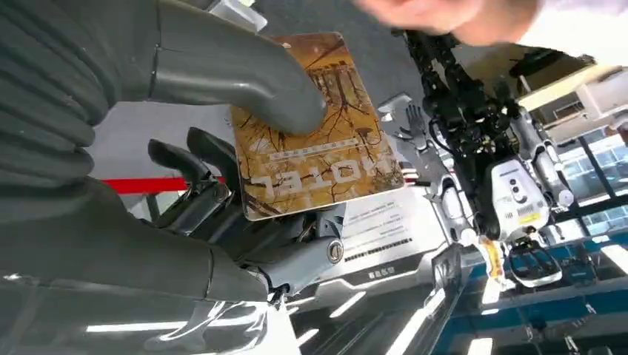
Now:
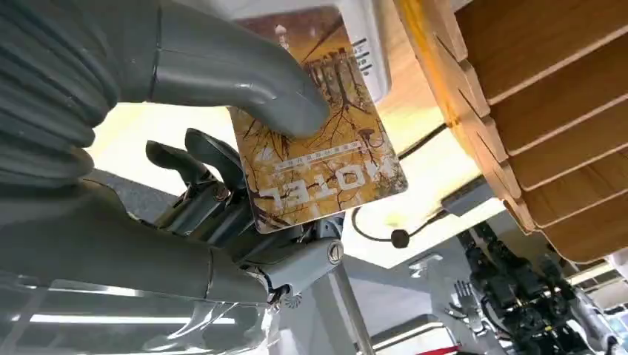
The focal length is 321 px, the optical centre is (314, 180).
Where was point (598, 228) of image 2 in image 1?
out of view
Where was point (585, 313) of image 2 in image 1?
[523, 128]
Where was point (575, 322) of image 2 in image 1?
[513, 136]
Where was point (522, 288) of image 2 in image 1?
[470, 109]
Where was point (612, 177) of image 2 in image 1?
out of view
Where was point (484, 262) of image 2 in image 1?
[438, 86]
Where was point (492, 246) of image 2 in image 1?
[449, 70]
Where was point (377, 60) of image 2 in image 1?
out of view
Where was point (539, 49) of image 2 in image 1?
out of view
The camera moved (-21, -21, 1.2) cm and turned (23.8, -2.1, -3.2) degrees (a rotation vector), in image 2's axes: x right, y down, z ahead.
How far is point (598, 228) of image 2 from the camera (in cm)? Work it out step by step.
In image 1: out of view, so can't triangulate
Estimated depth ≈ 17.2 cm
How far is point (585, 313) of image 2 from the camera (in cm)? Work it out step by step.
In image 1: (523, 128)
Lens distortion: small
Without the rotation = (523, 128) rotated by (-23.8, 2.1, 3.2) degrees = (545, 277)
Disparity in x = 545 − 585 = -40 px
Pixels from centre = 545 − 314 = 231 px
Depth = (focal length × move right − pixels from centre × move ahead) ÷ disparity = (321 × (-21) − 231 × 1.2) ÷ (-40) = (-6741 − 277.2) ÷ (-40) = -7018.2 ÷ (-40) = 175.5 cm
